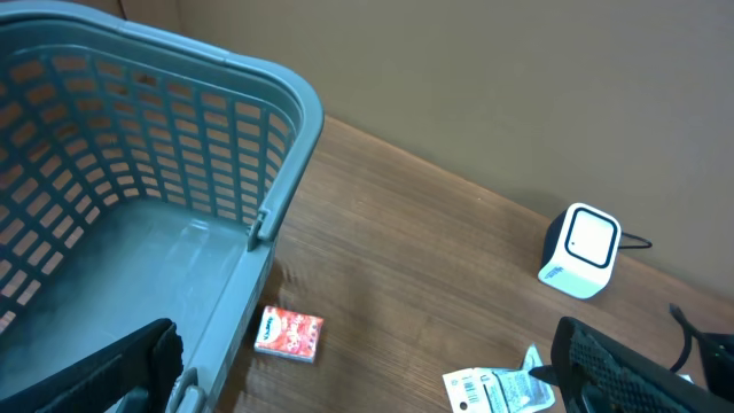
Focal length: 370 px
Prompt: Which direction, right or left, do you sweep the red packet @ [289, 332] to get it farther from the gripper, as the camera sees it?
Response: left

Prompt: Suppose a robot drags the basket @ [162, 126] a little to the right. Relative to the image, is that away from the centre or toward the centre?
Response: toward the centre

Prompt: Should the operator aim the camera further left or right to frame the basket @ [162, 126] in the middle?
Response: left

